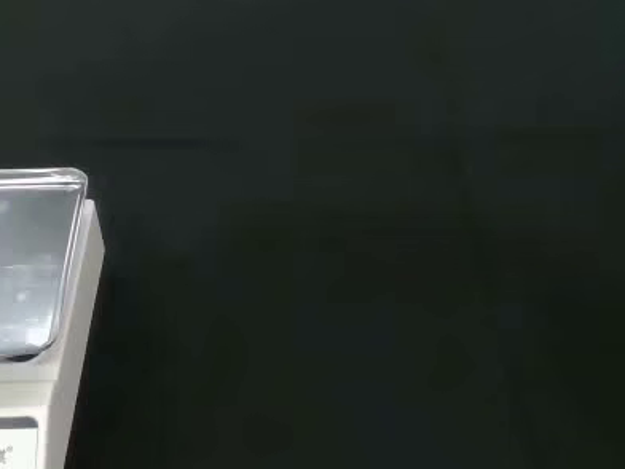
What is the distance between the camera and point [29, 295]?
~59.0 cm

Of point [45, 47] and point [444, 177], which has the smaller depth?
point [444, 177]

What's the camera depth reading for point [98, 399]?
~60.8 cm

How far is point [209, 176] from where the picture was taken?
~76.2 cm

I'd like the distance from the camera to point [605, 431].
~60.0 cm

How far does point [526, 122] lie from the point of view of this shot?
~82.0 cm

